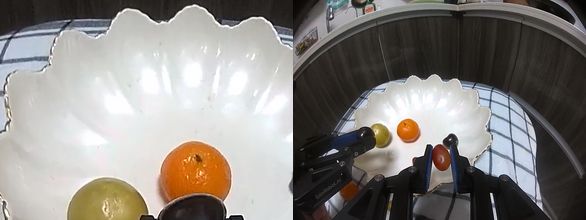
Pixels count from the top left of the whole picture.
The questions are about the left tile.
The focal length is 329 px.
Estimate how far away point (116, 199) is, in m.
0.168
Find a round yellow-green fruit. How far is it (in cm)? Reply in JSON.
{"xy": [104, 214], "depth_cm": 16.3}
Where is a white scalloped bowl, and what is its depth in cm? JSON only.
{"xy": [195, 93], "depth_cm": 29.2}
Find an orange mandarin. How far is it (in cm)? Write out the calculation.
Location: (195, 171)
Edges: (159, 173), (231, 170)
Size in the image = sqrt((231 - 159)**2 + (173 - 170)**2) = 72 px
Actual size ~ 4.6 cm
Depth = focal length * actual size / size in the image = 329 * 4.6 / 72 = 21.0 cm
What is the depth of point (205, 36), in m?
0.288
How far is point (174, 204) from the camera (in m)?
0.116
